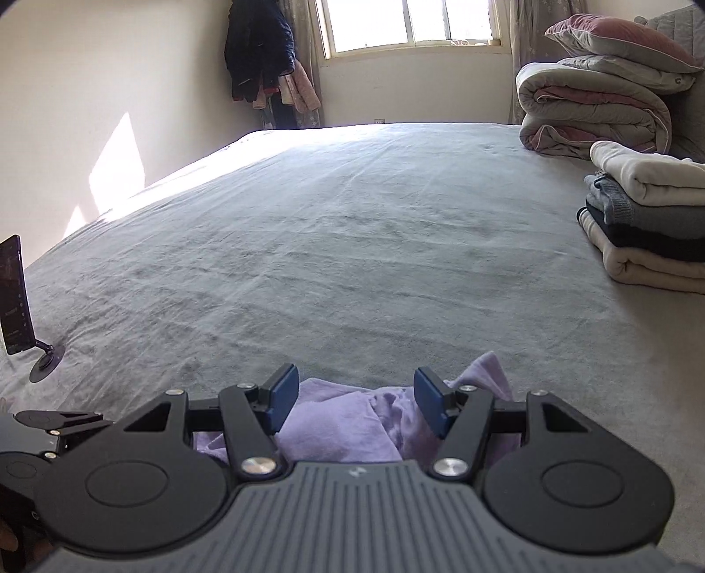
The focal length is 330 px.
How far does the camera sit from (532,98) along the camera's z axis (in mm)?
699

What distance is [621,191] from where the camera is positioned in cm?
28.0

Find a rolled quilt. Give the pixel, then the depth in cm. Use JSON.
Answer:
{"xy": [591, 110], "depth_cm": 62.8}

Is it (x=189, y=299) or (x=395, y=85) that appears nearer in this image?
(x=189, y=299)

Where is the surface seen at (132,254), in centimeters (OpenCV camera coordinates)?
(-46.4, -7.9, 57.1)

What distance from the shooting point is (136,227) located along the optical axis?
73.1cm

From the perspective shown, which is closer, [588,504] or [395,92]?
[588,504]

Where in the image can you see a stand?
[47,361]

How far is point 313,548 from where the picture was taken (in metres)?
0.038

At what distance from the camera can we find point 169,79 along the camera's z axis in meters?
1.615

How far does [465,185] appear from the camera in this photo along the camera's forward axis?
58.6 centimetres

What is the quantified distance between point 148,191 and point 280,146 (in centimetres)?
58.3

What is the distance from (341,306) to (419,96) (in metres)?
2.370

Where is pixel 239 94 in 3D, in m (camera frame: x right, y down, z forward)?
(-0.908, -1.559, 2.125)

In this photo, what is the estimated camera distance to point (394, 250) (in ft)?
1.387

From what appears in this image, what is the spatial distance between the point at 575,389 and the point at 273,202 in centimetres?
62.8

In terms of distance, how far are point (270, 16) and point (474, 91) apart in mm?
1633

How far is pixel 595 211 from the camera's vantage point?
0.349 meters

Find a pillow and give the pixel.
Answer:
(621, 42)
